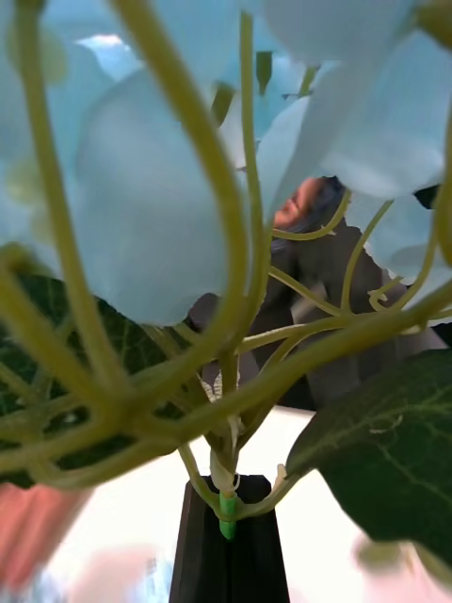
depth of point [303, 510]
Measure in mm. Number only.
442
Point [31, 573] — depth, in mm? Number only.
613
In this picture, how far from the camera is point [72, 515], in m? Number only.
0.654
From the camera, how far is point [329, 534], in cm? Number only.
40.8
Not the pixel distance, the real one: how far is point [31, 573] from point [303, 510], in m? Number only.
0.494
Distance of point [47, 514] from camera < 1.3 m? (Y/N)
Y.
